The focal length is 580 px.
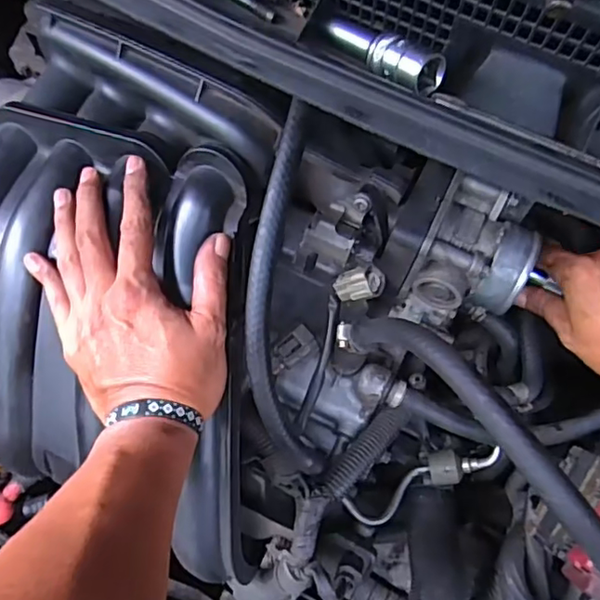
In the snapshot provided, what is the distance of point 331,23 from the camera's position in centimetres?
30.5

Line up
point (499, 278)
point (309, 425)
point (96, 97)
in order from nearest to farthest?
point (499, 278), point (96, 97), point (309, 425)

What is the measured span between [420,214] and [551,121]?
99mm

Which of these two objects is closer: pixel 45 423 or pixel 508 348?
pixel 45 423

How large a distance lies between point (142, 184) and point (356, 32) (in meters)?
0.157

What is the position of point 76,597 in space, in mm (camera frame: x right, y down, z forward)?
(-73, 98, 190)

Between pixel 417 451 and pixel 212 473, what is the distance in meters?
0.189

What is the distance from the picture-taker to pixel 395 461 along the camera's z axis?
1.638ft

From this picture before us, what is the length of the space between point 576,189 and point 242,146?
7.87 inches

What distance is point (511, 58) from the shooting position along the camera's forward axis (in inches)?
11.47

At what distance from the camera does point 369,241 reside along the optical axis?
0.368 metres

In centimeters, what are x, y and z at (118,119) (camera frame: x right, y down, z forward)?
(-12.7, -12.7, 40.6)

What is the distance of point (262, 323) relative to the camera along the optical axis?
33.8 centimetres

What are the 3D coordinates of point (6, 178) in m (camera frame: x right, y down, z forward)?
(-0.206, -0.085, 0.407)

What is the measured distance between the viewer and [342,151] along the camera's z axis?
38.3 centimetres

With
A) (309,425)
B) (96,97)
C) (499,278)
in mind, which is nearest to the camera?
(499,278)

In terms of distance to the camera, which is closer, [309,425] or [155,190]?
[155,190]

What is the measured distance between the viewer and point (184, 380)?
1.088 ft

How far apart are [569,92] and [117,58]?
0.282 m

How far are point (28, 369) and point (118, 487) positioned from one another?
7.43 inches

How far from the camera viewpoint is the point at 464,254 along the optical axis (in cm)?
35.1

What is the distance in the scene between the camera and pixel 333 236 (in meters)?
0.352

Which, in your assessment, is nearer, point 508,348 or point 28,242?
point 28,242
